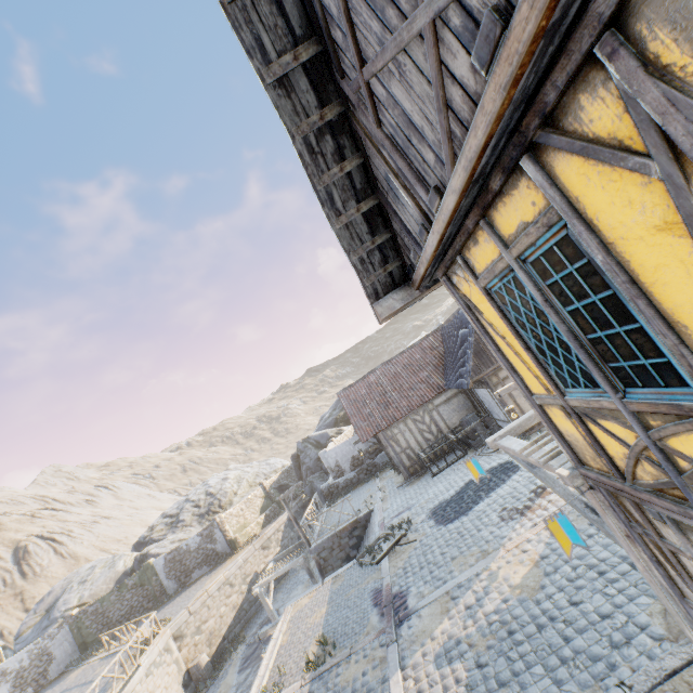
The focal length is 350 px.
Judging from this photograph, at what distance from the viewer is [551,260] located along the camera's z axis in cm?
244

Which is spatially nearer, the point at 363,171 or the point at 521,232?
the point at 521,232

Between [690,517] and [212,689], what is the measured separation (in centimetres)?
2404

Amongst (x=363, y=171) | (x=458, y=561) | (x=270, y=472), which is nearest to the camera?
(x=363, y=171)

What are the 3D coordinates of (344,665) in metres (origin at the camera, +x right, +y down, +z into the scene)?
(-0.04, 7.56, 8.22)

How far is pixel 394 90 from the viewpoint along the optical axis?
2494mm

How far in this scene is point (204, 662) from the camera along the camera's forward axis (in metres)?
19.0

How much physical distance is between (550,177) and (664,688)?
21.1ft

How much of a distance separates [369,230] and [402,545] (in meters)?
11.6

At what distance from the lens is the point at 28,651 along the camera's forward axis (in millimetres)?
25312

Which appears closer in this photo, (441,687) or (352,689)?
(441,687)

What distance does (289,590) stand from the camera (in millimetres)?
23469

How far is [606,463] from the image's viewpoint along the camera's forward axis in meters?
3.35

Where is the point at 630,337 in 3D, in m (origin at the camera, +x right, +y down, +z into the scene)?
(1.80, -0.06, 2.20)

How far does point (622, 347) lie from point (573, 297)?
45 centimetres

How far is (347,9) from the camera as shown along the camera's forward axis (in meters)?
2.41

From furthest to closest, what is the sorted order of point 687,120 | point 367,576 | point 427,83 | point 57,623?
point 57,623, point 367,576, point 427,83, point 687,120

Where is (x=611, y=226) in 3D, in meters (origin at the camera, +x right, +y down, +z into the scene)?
(1.43, -0.65, 1.87)

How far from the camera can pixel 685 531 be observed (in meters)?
2.94

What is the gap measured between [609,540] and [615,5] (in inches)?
347

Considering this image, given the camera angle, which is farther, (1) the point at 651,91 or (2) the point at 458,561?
(2) the point at 458,561

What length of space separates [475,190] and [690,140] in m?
1.29

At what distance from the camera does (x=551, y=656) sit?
554cm
